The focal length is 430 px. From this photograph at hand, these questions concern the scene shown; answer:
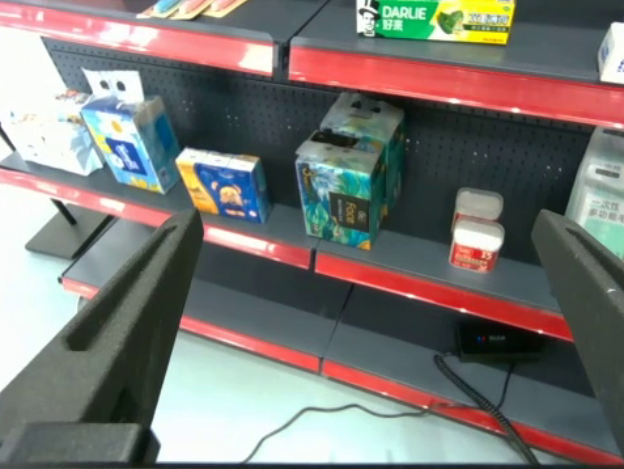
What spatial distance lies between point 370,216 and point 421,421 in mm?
629

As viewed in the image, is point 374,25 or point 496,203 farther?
point 496,203

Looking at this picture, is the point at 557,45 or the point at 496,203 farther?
the point at 496,203

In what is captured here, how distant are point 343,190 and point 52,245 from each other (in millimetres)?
1111

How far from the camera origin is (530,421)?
3.017 feet

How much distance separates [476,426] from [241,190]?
770mm

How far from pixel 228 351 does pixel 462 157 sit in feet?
2.742

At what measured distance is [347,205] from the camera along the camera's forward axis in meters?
0.735

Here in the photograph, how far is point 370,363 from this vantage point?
0.998 m

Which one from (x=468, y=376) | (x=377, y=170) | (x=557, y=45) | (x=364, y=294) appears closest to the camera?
(x=557, y=45)

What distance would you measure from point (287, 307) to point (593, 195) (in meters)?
0.728

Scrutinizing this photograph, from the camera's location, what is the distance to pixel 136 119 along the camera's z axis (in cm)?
82.2

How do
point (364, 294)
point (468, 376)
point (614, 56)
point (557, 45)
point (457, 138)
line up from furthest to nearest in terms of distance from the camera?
point (364, 294)
point (468, 376)
point (457, 138)
point (557, 45)
point (614, 56)

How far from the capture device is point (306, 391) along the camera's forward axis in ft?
3.771

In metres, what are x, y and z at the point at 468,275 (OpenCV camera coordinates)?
(0.282, 0.074, 0.747)

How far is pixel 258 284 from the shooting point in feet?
3.815

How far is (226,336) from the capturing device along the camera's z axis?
1.084 m

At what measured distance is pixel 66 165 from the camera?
989mm

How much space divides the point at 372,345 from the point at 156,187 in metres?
0.609

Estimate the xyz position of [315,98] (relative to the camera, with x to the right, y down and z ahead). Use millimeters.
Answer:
(10, -281, 894)

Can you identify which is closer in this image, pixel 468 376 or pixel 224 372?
pixel 468 376

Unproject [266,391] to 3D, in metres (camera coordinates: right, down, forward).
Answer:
(-0.122, 0.427, 1.164)

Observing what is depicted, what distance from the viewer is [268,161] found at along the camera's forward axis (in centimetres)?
102.6
